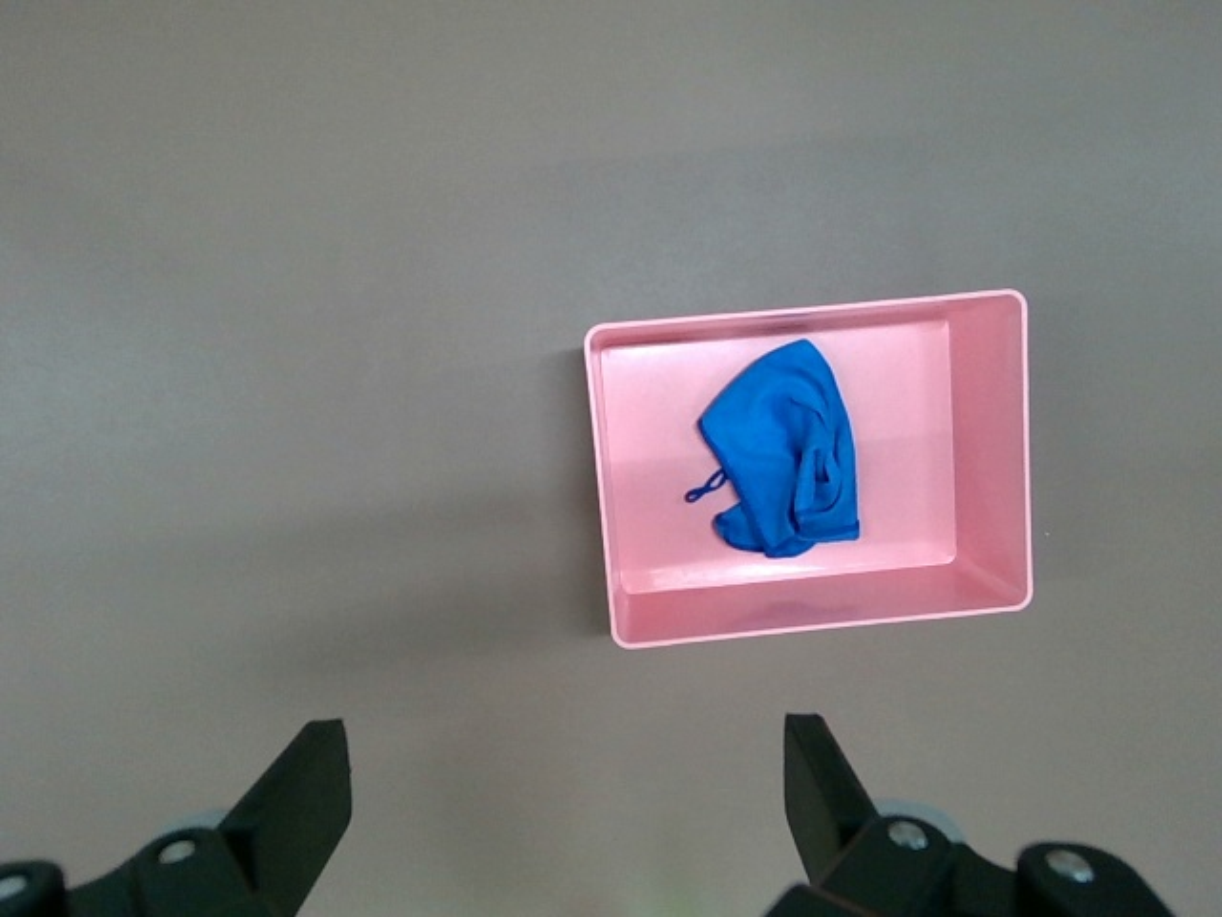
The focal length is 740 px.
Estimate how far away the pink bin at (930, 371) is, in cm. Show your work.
Actual size ~ 33.7 cm
Edge pixels: (600, 487), (1027, 447)
Size in pixels = sqrt((1027 - 600)**2 + (487 - 447)**2) = 429 px
Depth = focal length * actual size / size in pixels = 740 * 33.7 / 429 = 58.1 cm
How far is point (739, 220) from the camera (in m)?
0.616
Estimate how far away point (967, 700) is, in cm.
67.1
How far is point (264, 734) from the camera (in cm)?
66.2
